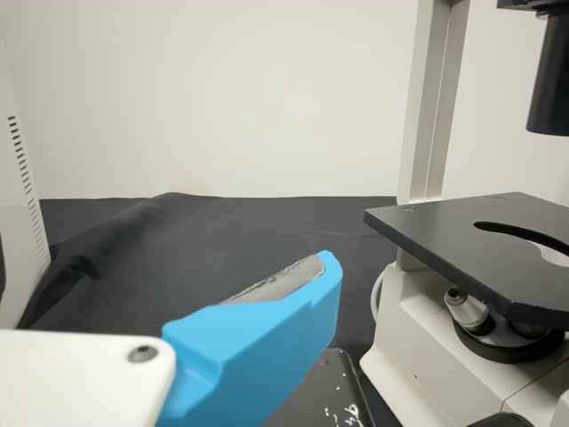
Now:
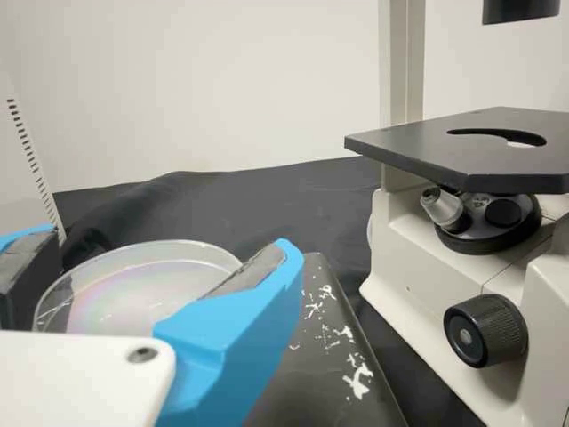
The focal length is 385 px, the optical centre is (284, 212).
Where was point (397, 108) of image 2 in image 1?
[418, 183]
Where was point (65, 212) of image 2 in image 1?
[50, 226]
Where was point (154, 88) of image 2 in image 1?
[159, 107]
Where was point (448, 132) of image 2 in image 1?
[475, 224]
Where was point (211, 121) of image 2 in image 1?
[213, 146]
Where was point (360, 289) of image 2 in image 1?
[360, 362]
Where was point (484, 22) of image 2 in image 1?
[528, 128]
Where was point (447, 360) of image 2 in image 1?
out of view
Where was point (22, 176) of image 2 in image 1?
[15, 201]
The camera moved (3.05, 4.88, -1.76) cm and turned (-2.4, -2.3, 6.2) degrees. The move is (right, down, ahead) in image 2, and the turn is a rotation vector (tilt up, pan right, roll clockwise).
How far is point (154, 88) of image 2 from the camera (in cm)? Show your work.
Match in image 1: (159, 107)
Lens distortion: small
Corrected for the turn = (159, 107) rotated by (2.4, 2.3, -6.2) degrees = (163, 104)
Parallax in y = 104 - 88 = 16 px
Pixels from centre = 104 - 212 = -108 px
Depth = (focal length * move down - pixels from centre * move ahead) / parallax = (385 * 4.88 - (-108) * (-1.76)) / 16 = (1878.8 - 190.08) / 16 = 1688.72 / 16 = 105.5 cm
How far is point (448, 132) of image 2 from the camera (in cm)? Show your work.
Match in image 1: (475, 224)
Lens distortion: small
Corrected for the turn = (475, 224) rotated by (2.4, 2.3, -6.2) degrees = (494, 186)
Parallax in y = 186 - 132 = 54 px
Pixels from centre = 186 - 212 = -26 px
Depth = (focal length * move down - pixels from centre * move ahead) / parallax = (385 * 4.88 - (-26) * (-1.76)) / 54 = (1878.8 - 45.76) / 54 = 1833.04 / 54 = 33.9 cm
